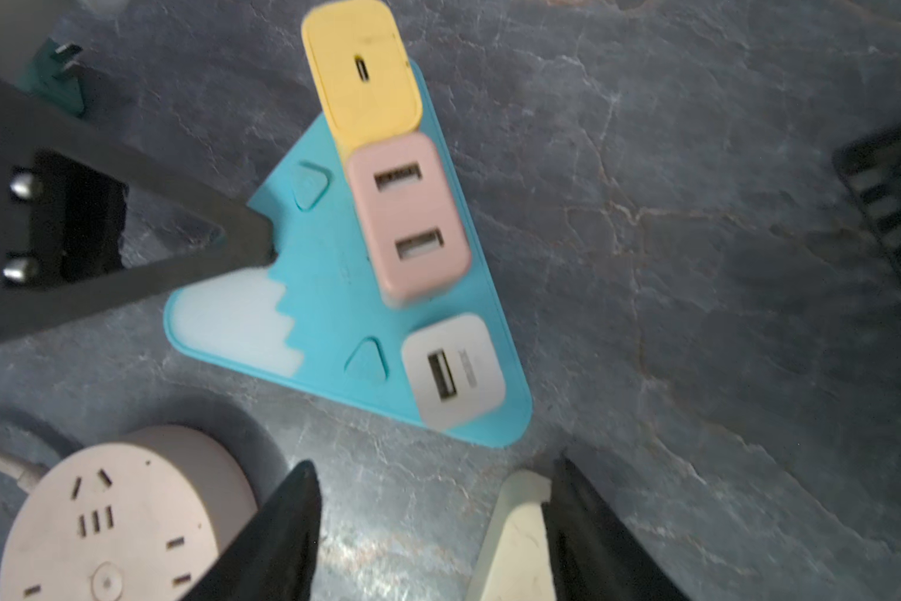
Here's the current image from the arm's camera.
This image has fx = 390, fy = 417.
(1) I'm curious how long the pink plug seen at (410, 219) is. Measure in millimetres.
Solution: About 41 millimeters.
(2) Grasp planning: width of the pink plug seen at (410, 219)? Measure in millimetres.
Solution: About 25 millimeters.
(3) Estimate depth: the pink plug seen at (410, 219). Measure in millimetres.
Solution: About 100 millimeters.
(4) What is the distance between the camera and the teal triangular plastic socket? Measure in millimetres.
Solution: About 139 millimeters.
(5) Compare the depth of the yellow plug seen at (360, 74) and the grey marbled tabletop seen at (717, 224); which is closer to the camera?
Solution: The yellow plug.
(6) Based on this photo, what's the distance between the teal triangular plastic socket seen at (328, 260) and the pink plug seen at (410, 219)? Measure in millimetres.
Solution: About 51 millimeters.
